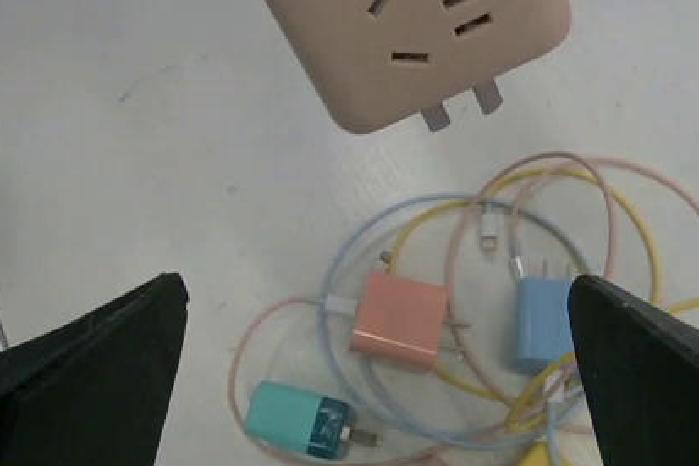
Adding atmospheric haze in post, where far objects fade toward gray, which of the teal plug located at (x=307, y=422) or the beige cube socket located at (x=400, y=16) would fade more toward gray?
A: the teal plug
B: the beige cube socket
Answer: A
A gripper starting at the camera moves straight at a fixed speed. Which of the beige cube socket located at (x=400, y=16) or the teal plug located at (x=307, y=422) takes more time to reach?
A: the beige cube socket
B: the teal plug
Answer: B
